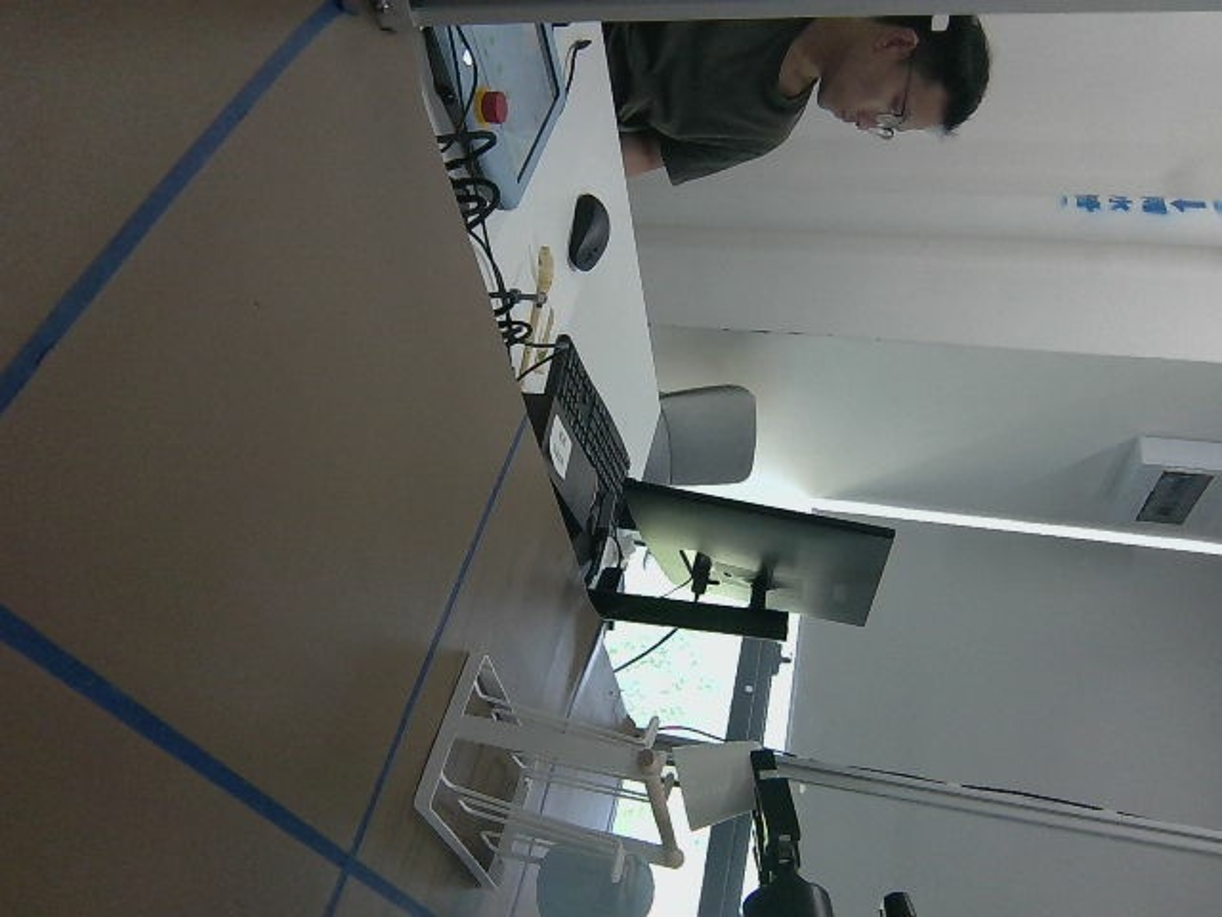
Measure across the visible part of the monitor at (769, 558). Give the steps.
Physical size ~ 31.7 cm
Opposite edges: (639, 534), (880, 579)
Size in the image = sqrt((880 - 639)**2 + (579 - 534)**2) = 245 px
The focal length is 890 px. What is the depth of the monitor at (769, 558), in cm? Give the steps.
Depth = focal length * physical size / size in the image = 890 * 31.7 / 245 = 115.2 cm
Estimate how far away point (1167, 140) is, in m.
2.42
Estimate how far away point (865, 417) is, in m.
2.56
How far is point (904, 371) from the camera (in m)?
2.37
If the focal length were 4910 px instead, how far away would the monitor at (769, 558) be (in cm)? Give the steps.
Depth = focal length * physical size / size in the image = 4910 * 31.7 / 245 = 635.3 cm
